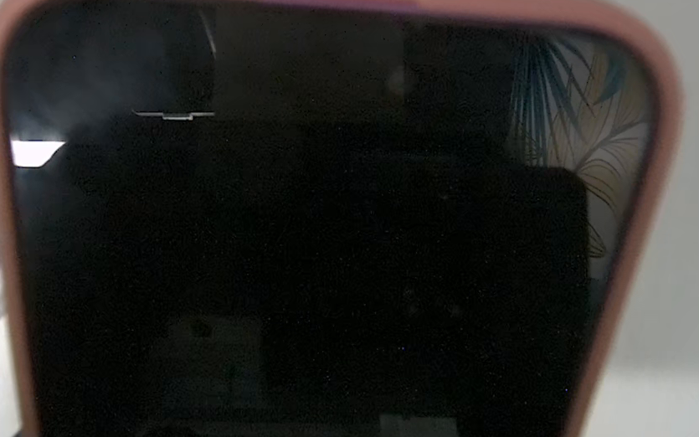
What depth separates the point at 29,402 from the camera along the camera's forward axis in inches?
2.65

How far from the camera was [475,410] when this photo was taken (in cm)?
7.7

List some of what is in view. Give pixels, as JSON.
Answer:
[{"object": "pink-cased phone", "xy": [302, 235]}]

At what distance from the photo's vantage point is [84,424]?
0.071m

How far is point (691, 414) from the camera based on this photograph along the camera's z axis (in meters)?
0.134

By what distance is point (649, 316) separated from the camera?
0.411 feet
